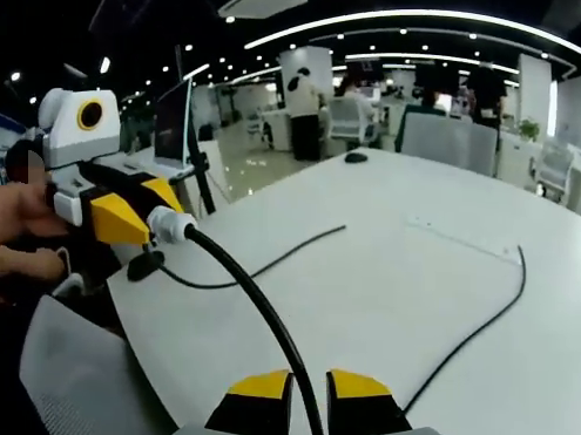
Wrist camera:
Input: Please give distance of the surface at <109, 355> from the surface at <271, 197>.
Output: About 0.577 metres.
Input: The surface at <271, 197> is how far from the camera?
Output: About 0.725 metres.
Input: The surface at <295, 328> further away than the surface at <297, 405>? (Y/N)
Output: Y.
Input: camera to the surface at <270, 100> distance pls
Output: About 5.379 metres.
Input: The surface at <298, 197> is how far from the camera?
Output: About 0.705 metres.
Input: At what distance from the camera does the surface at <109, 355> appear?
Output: About 0.254 metres.
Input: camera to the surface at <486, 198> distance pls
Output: About 0.618 metres.
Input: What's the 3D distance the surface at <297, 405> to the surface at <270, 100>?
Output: About 5.979 metres.
